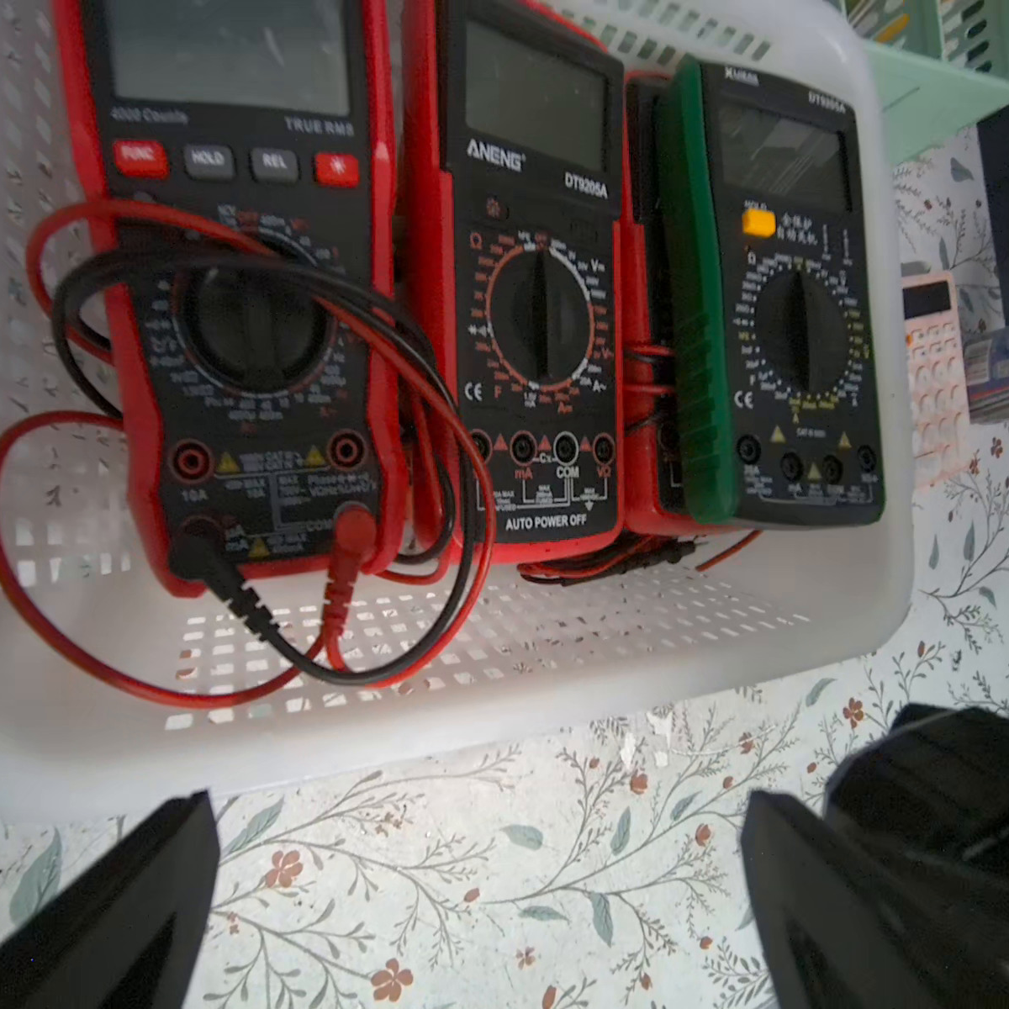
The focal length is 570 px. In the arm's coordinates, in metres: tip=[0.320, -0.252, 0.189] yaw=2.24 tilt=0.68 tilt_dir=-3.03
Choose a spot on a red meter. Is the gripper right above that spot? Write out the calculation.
Red meter: pixel (514, 86)
Going straight down, the gripper lands at: (377, 721)
Error right in the image ~ 0.047 m
Error up in the image ~ 0.195 m
Image right, in the arm's axes = (cos(yaw), sin(yaw)) = (cos(2.24), sin(2.24)) = (-0.620, 0.784)
Image up, in the arm's axes = (-sin(yaw), cos(yaw)) = (-0.784, -0.620)
Move = error right * image right + error up * image up = 0.047 * (-0.620, 0.784) + 0.195 * (-0.784, -0.620) = (-0.182, -0.084) m
Goal = tip + move = (0.320, -0.252) + (-0.182, -0.084) = (0.138, -0.336) m
Length of the move = sqrt((-0.182)**2 + (-0.084)**2) = 0.200 m
Lined up (within 0.02 m)? 0.200 >= 0.02, so no
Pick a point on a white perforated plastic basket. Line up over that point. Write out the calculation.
White perforated plastic basket: pixel (32, 741)
Going straight down, the gripper lands at: (377, 721)
Error right in the image ~ -0.080 m
Error up in the image ~ 0.003 m
Image right, in the arm's axes = (cos(yaw), sin(yaw)) = (cos(2.24), sin(2.24)) = (-0.620, 0.784)
Image up, in the arm's axes = (-sin(yaw), cos(yaw)) = (-0.784, -0.620)
Move = error right * image right + error up * image up = -0.080 * (-0.620, 0.784) + 0.003 * (-0.784, -0.620) = (0.047, -0.065) m
Goal = tip + move = (0.320, -0.252) + (0.047, -0.065) = (0.367, -0.317) m
Length of the move = sqrt(0.047**2 + (-0.065)**2) = 0.080 m
Lined up already (within 0.02 m)? 0.080 >= 0.02, so no
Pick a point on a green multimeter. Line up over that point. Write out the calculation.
Green multimeter: pixel (755, 138)
Going straight down, the gripper lands at: (377, 721)
Error right in the image ~ 0.145 m
Error up in the image ~ 0.195 m
Image right, in the arm's axes = (cos(yaw), sin(yaw)) = (cos(2.24), sin(2.24)) = (-0.620, 0.784)
Image up, in the arm's axes = (-sin(yaw), cos(yaw)) = (-0.784, -0.620)
Move = error right * image right + error up * image up = 0.145 * (-0.620, 0.784) + 0.195 * (-0.784, -0.620) = (-0.243, -0.007) m
Goal = tip + move = (0.320, -0.252) + (-0.243, -0.007) = (0.077, -0.259) m
Length of the move = sqrt((-0.243)**2 + (-0.007)**2) = 0.243 m
Lined up already (within 0.02 m)? 0.243 >= 0.02, so no
